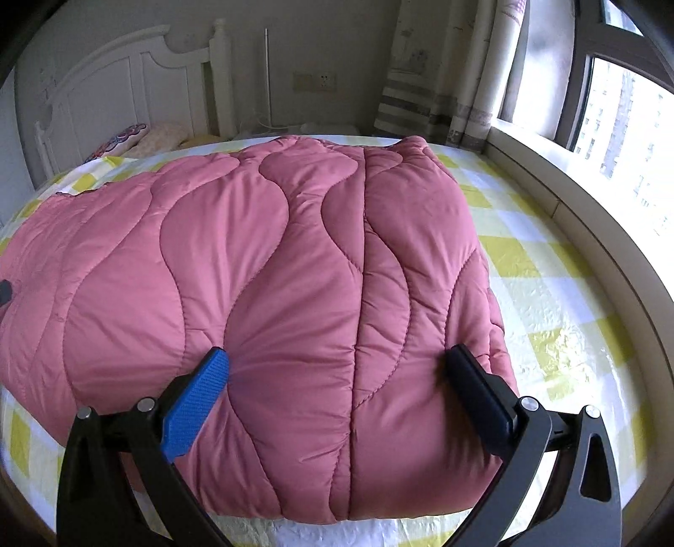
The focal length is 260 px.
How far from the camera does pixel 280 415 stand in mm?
87

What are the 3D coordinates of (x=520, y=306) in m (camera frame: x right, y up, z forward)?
(0.136, -0.022, 0.161)

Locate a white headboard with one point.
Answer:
[127, 88]

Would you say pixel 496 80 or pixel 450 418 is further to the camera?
pixel 496 80

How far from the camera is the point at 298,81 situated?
33.10 inches

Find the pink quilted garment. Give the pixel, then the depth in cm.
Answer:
(274, 261), 12.1 cm

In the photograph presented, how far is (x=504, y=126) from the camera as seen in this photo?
41.0 centimetres

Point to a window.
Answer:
(624, 110)

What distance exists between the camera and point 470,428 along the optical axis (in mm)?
81

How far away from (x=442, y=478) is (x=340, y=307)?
82 millimetres

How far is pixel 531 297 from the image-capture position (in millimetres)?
168

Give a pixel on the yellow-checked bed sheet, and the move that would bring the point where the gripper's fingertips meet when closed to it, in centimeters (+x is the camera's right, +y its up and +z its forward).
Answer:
[548, 303], offset (17.1, 1.5, 3.4)

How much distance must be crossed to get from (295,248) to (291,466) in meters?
0.10

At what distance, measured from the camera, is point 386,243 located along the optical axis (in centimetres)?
12.6

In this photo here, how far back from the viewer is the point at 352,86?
86.9 cm

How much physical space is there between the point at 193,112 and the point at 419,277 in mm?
1253

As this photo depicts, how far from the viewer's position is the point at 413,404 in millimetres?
91

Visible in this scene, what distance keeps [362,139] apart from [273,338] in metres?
0.40

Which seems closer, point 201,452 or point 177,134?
point 201,452

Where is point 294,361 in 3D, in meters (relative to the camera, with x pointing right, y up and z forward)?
(-0.018, -0.033, 0.098)

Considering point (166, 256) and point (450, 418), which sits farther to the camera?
point (166, 256)
